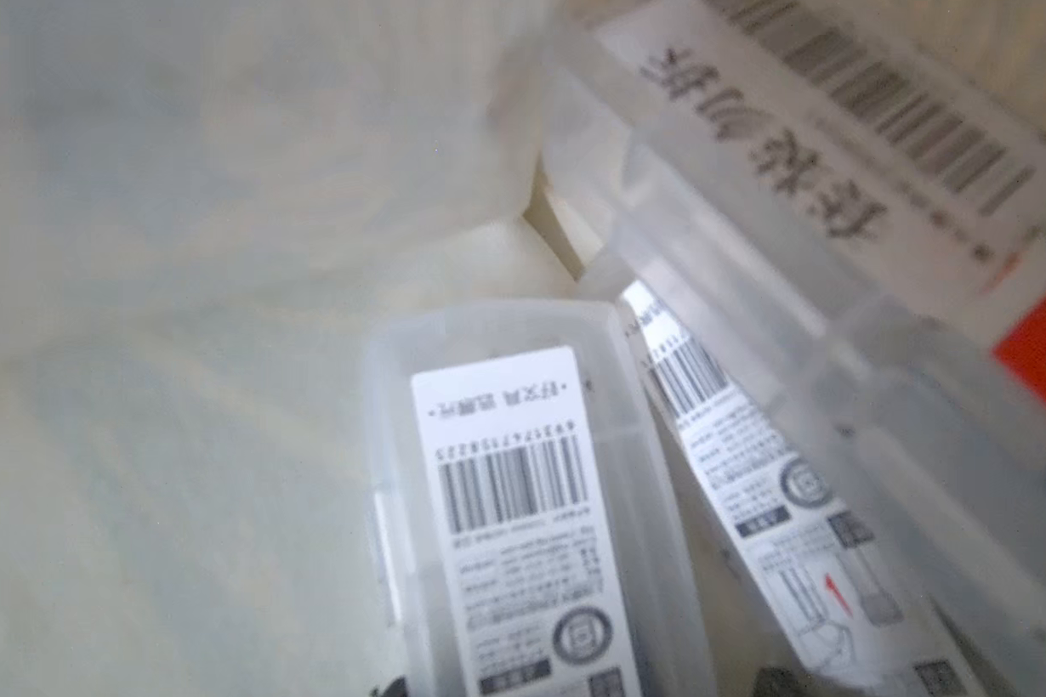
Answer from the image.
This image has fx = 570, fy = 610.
Query: What's the distance from my viewpoint to the barcode label at (509, 484)? Reply in plain English.
Result: I'd estimate 9.1 centimetres.
Query: What is the real-world size of the barcode label at (509, 484) at its longest? Reply in plain English.
Result: Looks like 2.2 centimetres.
